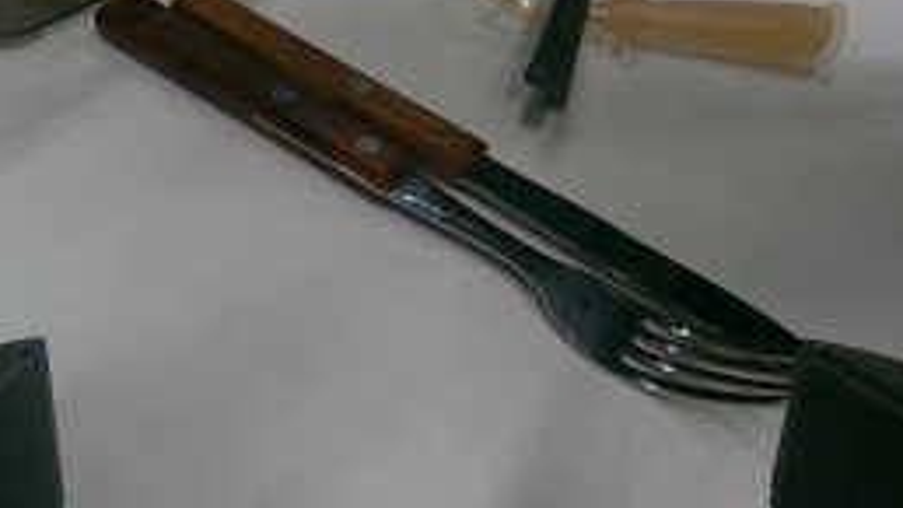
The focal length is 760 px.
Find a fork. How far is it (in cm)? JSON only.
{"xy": [670, 359], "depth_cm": 16.5}
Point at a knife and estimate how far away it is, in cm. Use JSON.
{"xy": [442, 145], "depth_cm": 19.0}
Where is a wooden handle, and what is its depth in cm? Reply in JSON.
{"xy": [302, 61], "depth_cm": 20.3}
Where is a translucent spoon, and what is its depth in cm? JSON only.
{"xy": [782, 36], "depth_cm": 25.2}
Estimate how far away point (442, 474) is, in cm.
14.4
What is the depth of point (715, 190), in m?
0.211
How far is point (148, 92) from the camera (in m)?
0.202
